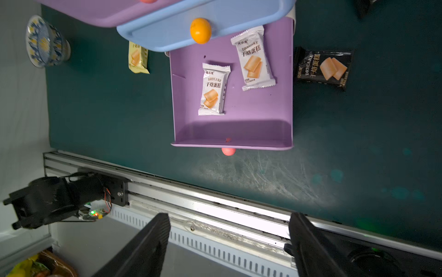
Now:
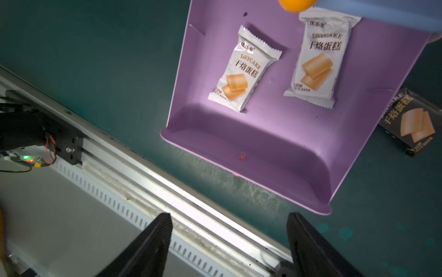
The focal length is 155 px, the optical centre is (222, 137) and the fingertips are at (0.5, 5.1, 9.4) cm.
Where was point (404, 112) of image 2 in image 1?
[320, 64]
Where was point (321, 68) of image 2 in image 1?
[255, 64]
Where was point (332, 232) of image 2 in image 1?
[326, 179]
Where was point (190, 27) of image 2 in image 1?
[173, 75]
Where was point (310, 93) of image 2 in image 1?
[256, 81]
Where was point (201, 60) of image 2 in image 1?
[187, 93]
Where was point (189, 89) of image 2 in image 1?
[185, 114]
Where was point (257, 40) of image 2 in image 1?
[213, 66]
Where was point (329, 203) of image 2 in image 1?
[292, 143]
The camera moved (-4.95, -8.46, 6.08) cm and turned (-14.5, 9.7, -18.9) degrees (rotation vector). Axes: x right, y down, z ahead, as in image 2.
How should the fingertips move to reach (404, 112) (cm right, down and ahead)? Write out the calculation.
Match in image 1: (320, 64)
Lens distortion: small
Without the rotation = (320, 64) rotated by (14.5, -9.7, 18.9) degrees = (321, 56)
Parallax in x = 321 − 404 = -83 px
Pixels from centre = 321 − 222 = 99 px
Depth = (focal length × move right − pixels from centre × move ahead) / parallax = (155 × (-4.95) − 99 × 6.08) / (-83) = (-767.25 − 601.92) / (-83) = -1369.17 / (-83) = 16.5 cm
Right of the camera ≈ 19.5 cm
Down from the camera ≈ -2.5 cm
From the fingertips = (right, down, depth) − fingertips = (19.5, -2.5, 16.5) − (0.5, 5.1, 9.4) = (19.0, -7.6, 7.1) cm
If I closed now, would that point be between the fingertips? no
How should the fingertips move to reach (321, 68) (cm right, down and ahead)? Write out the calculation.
Match in image 1: (255, 64)
Lens distortion: small, but non-square pixels can throw off triangulation
Depth by eye ≈ 17.5 cm
Right of the camera ≈ 11.3 cm
Down from the camera ≈ -7.2 cm
From the fingertips = (right, down, depth) − fingertips = (11.3, -7.2, 17.5) − (0.5, 5.1, 9.4) = (10.8, -12.3, 8.1) cm
If I closed now, would that point be between the fingertips? no
